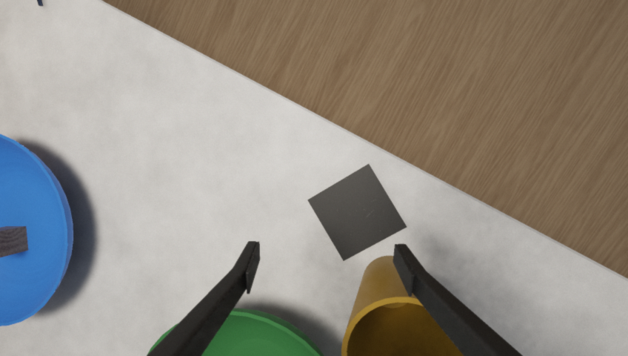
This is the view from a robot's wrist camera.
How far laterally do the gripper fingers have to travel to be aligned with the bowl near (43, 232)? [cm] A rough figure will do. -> left 29
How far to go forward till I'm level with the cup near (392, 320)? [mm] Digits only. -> 67
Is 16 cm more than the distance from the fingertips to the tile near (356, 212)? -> Yes
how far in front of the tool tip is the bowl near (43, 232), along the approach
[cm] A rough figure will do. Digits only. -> 16
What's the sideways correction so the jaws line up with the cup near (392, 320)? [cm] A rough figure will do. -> right 6
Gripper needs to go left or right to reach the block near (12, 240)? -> left
